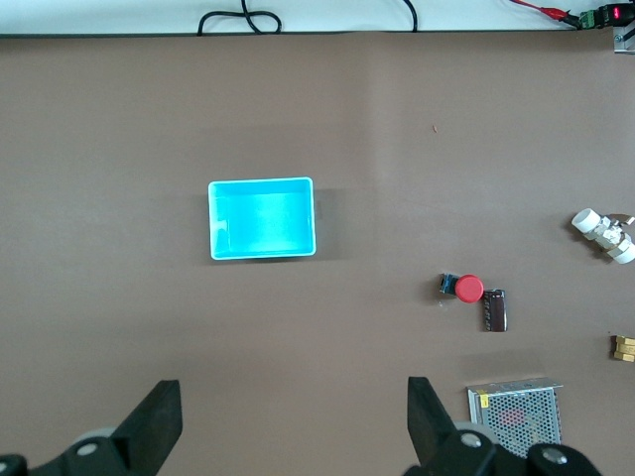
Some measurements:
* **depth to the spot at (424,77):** 0.603 meters
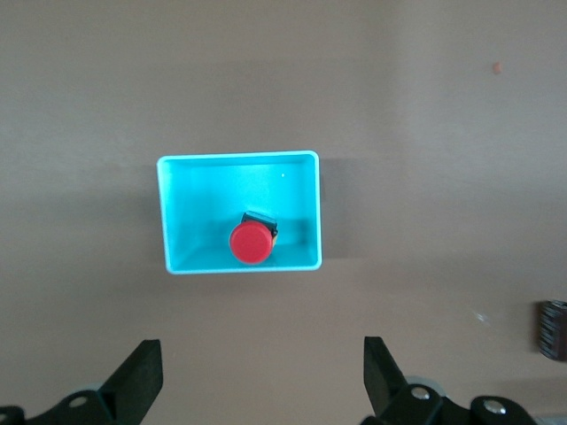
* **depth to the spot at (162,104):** 0.364 meters
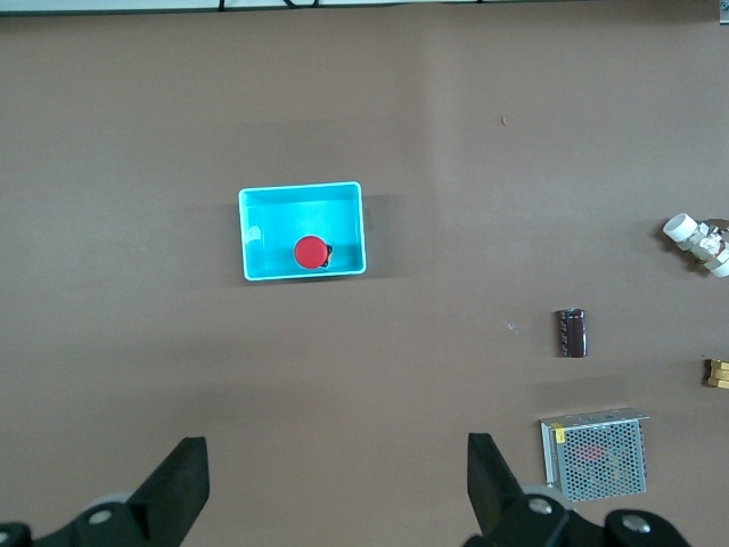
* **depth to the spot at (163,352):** 0.589 meters
